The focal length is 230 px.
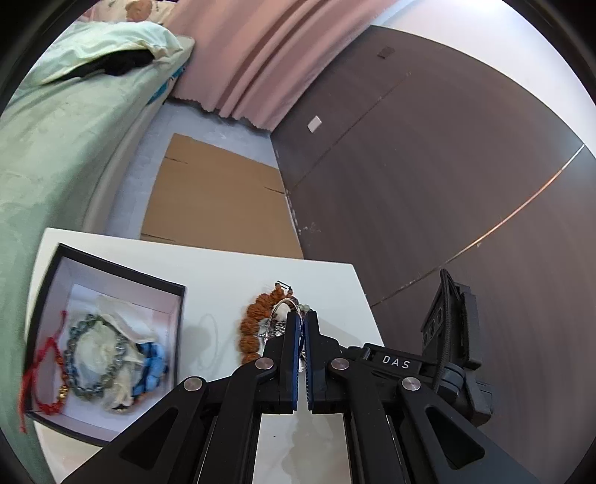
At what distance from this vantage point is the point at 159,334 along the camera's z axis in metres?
0.157

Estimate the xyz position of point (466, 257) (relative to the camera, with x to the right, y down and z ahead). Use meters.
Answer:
(0.458, -0.003, 0.512)

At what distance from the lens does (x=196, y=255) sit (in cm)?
22.3

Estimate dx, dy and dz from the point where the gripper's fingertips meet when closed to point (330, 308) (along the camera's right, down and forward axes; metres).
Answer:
(0.041, 0.032, 0.174)

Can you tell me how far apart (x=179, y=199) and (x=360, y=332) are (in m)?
0.791

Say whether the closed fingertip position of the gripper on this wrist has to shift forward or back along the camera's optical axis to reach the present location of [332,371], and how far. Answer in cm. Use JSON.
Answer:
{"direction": "back", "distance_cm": 5.8}

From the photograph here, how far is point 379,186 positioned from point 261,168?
28.47 inches

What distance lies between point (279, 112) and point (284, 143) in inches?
9.91

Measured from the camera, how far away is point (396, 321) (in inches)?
25.67

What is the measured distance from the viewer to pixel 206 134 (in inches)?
43.25

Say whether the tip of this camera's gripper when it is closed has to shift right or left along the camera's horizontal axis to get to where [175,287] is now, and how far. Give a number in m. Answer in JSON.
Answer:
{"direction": "left", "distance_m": 0.082}

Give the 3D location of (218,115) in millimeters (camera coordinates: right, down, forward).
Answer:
(-549, -967, 1263)

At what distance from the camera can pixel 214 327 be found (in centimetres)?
19.7

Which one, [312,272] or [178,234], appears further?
[178,234]

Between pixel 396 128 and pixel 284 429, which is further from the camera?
pixel 396 128

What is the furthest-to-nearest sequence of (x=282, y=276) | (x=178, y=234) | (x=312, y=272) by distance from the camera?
(x=178, y=234) → (x=312, y=272) → (x=282, y=276)

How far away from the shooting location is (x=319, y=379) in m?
0.072

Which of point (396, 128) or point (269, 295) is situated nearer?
point (269, 295)

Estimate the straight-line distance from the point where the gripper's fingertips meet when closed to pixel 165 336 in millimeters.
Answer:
118

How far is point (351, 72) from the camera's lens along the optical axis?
94.8cm

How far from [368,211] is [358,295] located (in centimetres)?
52.5

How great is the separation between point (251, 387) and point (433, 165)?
790 millimetres

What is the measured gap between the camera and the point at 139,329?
0.146 m

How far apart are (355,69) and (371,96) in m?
0.311

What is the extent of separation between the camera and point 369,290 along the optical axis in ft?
2.462

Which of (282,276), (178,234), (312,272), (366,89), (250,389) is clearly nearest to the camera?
(250,389)

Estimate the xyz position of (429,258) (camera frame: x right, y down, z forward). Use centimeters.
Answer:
(38.2, 0.0, 60.2)
